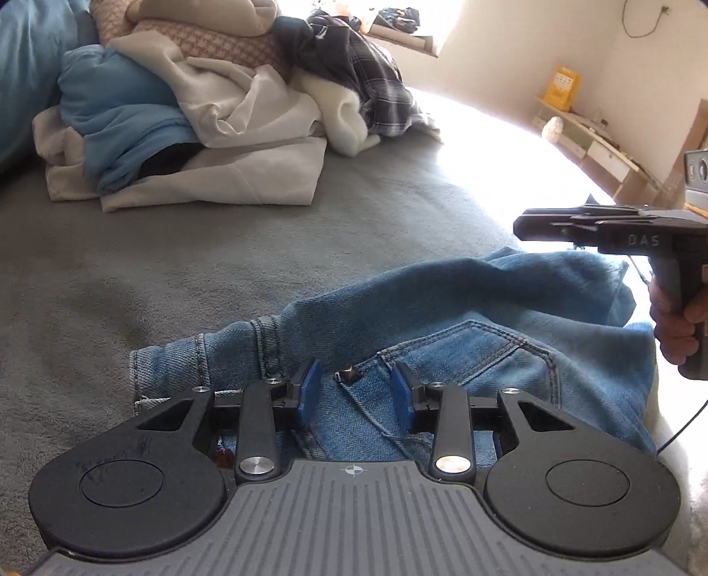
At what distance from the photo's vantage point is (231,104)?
0.24 metres

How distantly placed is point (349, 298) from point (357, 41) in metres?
0.38

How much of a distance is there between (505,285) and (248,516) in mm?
229

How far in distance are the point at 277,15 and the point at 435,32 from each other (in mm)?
1633

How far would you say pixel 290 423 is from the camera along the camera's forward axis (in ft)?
0.31

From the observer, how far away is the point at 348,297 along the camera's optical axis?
0.603 ft

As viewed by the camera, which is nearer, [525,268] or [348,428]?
[348,428]

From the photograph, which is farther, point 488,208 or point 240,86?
point 488,208

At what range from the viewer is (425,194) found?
34.6 cm

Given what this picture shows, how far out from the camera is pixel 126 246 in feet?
0.62

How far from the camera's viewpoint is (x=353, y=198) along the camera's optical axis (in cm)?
30.1

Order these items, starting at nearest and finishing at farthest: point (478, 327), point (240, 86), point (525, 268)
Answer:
point (478, 327) → point (525, 268) → point (240, 86)

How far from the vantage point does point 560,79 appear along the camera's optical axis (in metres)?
1.39

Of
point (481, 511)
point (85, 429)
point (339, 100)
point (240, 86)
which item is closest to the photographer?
point (481, 511)

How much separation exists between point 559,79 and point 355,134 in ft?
6.37

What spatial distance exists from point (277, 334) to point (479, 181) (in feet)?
1.29

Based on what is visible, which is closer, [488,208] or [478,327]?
[478,327]

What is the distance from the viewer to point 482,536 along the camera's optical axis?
0.135 feet

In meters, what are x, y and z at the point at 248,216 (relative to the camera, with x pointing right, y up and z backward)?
(-0.083, 0.059, -0.245)

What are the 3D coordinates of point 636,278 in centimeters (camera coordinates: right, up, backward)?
(48.3, 2.3, -41.9)

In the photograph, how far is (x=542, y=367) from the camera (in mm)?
169

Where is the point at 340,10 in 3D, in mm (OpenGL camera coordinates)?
(-80, 1606, -1392)

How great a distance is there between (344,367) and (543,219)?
0.17 m
